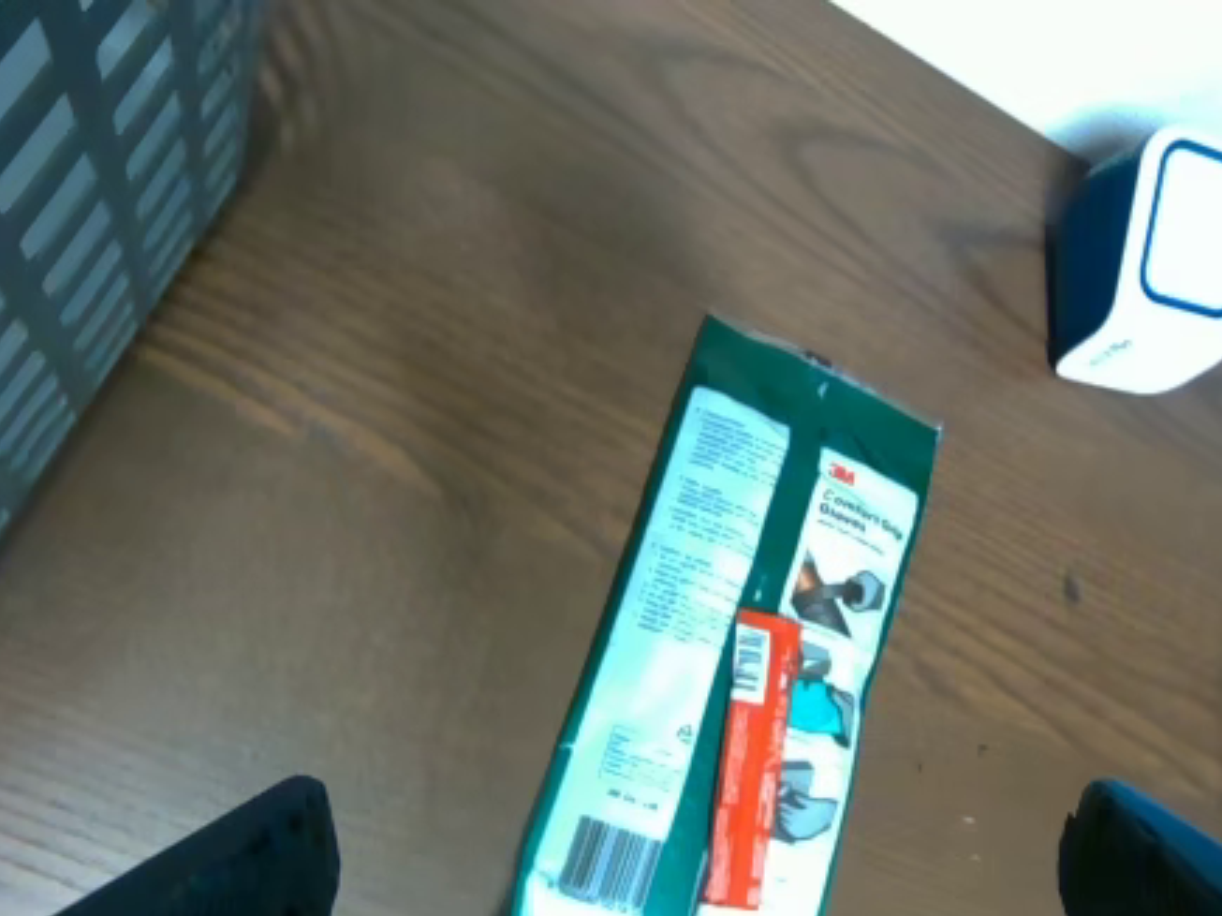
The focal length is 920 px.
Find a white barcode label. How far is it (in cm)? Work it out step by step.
Location: (613, 855)
Edge pixels: (567, 853), (650, 880)
Apparent size = √((650 - 567)² + (880 - 853)²) = 87 px
Actual size ≈ 3.6 cm
Depth = focal length × actual size / apparent size = 920 × 3.6 / 87 = 38.1 cm
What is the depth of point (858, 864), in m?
0.42
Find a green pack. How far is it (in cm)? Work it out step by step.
Location: (793, 465)
Edge pixels: (594, 644), (859, 728)
Apparent size = √((859 - 594)² + (728 - 644)²) = 278 px
Actual size ≈ 12.8 cm
Depth = focal length × actual size / apparent size = 920 × 12.8 / 278 = 42.4 cm
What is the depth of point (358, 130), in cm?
39.8
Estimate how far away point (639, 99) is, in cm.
45.4
